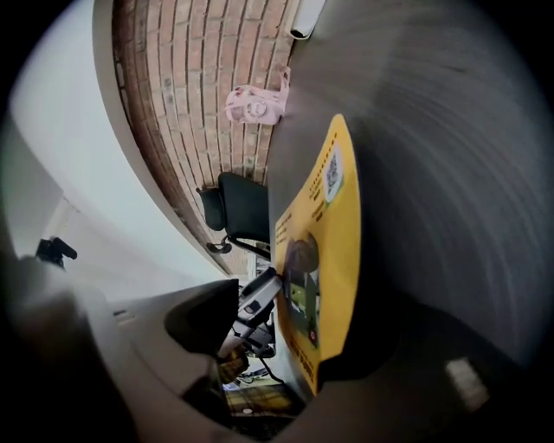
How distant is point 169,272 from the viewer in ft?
9.250

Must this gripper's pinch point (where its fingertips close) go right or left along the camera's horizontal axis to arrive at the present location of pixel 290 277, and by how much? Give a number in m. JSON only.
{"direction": "right", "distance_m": 0.023}

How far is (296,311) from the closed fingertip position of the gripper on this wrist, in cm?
9.8

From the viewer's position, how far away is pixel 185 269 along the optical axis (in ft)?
7.624

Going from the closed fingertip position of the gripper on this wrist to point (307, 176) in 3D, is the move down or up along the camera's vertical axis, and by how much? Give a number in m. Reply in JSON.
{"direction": "up", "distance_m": 0.106}

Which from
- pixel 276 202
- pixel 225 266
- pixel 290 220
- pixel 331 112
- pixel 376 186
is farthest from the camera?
pixel 225 266

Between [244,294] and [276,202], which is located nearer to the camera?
[244,294]

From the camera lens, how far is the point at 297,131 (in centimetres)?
20.0

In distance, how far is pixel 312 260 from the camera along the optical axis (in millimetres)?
130

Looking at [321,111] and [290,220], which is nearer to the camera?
[321,111]

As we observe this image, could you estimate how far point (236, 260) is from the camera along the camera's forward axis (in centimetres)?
226.0

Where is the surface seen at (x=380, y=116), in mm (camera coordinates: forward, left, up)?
(53, -58, 60)

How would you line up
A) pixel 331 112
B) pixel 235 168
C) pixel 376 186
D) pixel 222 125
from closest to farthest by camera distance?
1. pixel 376 186
2. pixel 331 112
3. pixel 222 125
4. pixel 235 168

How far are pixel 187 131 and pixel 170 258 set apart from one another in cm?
197.2

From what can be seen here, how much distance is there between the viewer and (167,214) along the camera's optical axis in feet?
2.472

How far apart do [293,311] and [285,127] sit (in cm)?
38.7

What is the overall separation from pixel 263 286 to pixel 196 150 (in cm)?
66.7

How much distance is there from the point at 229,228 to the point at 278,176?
0.694 m

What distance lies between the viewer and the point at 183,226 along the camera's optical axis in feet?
3.334

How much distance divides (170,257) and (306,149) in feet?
7.436

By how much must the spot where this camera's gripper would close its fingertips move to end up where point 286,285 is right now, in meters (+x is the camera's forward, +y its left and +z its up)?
(0.106, -0.017, -0.062)

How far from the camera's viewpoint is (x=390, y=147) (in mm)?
51

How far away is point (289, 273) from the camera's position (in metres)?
0.200

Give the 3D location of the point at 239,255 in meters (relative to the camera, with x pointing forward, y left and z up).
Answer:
(2.010, 0.659, -0.593)

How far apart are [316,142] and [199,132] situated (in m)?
0.587

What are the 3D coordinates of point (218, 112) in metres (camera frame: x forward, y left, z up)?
(0.403, 0.243, 0.419)

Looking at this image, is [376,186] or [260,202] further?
[260,202]
